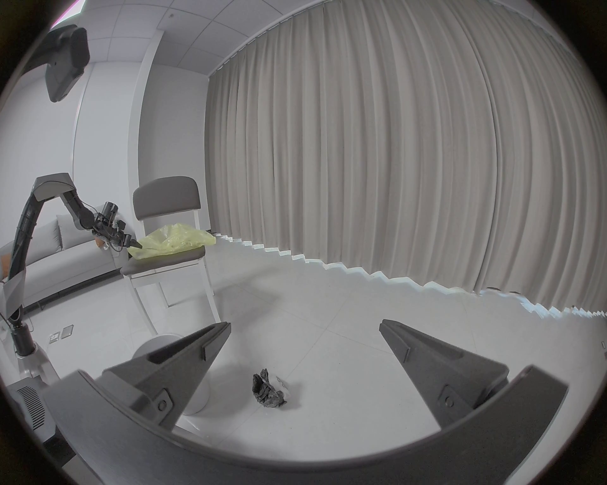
Question: How far from the spot at (x=322, y=104) is the spot at (x=411, y=344)? In centimeters, please. Roughly is fine.
Answer: 160 centimetres

Question: Estimate how far from the lens the spot at (x=219, y=159) is. In centimeters, please. Roughly is fine.
Answer: 207 centimetres

Question: is the camera less than 10 centimetres away from the spot at (x=411, y=344)
Yes or no?
Answer: Yes

Question: Tell me whether the spot at (x=364, y=301) is closer to the camera than the spot at (x=371, y=213). Yes or no?
Answer: Yes

